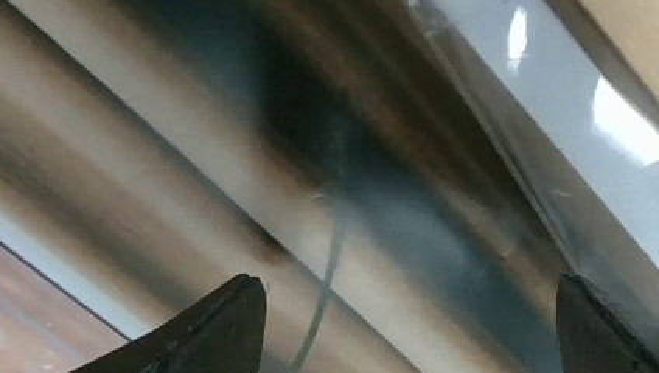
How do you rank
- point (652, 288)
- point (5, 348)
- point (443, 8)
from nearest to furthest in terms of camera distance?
point (443, 8) < point (652, 288) < point (5, 348)

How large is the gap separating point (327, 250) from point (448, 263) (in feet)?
0.096

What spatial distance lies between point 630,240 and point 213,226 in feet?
0.323

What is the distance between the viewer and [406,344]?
172 mm

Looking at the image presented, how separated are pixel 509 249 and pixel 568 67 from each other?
0.149ft

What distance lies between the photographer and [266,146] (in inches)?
5.97

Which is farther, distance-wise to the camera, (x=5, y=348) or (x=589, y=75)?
(x=5, y=348)

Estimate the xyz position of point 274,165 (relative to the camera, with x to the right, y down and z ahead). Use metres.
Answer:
(-0.012, -0.005, 0.153)

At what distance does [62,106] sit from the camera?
15.3 cm

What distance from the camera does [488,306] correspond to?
0.164 metres

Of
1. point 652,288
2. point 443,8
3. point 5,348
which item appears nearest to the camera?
point 443,8

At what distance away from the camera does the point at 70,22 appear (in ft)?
0.473

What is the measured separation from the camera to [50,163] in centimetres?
16.0

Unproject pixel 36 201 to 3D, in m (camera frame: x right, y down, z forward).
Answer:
(-0.067, 0.004, 0.164)

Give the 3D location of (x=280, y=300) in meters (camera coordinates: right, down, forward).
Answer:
(-0.012, 0.028, 0.170)

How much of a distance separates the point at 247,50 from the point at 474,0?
0.048m

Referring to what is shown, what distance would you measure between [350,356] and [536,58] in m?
0.089

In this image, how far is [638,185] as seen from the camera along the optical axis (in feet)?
0.478

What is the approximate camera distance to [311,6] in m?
0.137

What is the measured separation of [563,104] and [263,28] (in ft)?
0.213

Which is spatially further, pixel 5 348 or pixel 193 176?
pixel 5 348

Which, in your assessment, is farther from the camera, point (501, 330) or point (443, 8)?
point (501, 330)

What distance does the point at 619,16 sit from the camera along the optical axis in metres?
0.118
